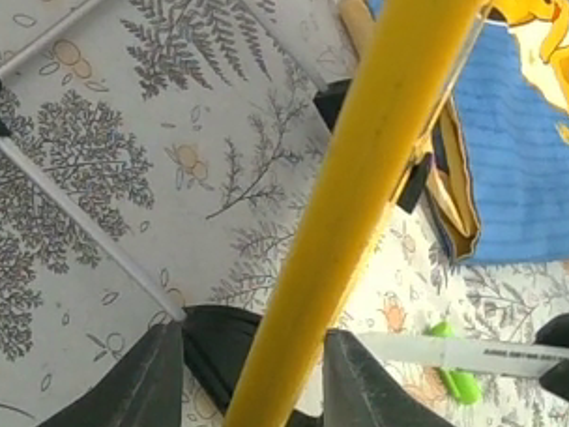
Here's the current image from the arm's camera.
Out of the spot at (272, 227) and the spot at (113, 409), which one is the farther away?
spot at (272, 227)

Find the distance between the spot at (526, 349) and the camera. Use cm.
22.7

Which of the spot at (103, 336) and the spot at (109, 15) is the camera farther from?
spot at (109, 15)

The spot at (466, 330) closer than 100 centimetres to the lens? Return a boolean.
true

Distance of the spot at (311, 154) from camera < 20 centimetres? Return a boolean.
false

